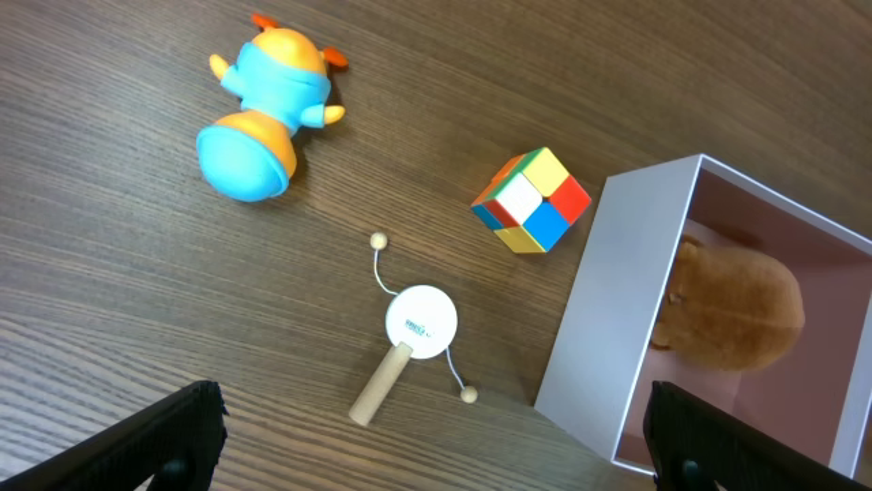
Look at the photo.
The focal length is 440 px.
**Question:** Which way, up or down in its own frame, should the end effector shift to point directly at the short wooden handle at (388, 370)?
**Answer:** It's down in the gripper's frame.

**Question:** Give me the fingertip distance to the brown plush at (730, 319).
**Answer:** Roughly 28.3 centimetres.

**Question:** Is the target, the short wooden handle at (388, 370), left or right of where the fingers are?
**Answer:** Looks like left.

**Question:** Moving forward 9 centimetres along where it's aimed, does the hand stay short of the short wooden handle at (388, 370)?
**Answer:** Yes.

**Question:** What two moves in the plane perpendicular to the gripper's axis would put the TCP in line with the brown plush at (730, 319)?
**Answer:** Shift 19.9 centimetres to the right and 10.3 centimetres down.

